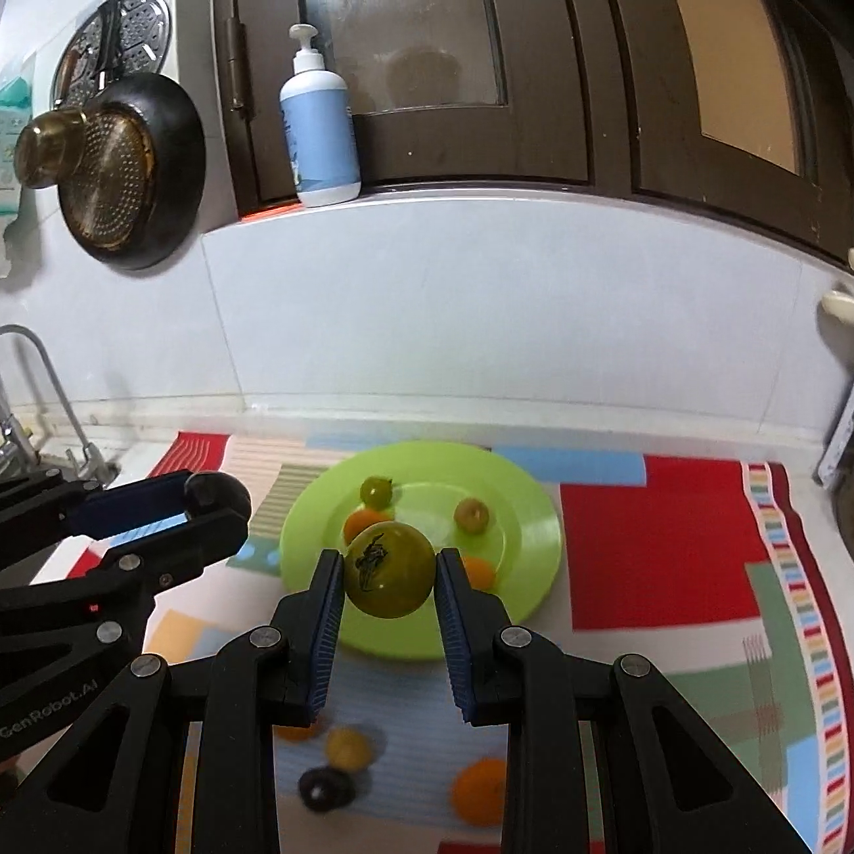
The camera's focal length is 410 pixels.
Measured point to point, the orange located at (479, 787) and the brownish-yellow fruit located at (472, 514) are 19.7cm apart.
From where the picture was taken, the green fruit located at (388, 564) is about 11.0cm away.
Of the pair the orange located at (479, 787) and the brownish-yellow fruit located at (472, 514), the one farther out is the brownish-yellow fruit.
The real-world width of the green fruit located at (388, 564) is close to 2.6cm.
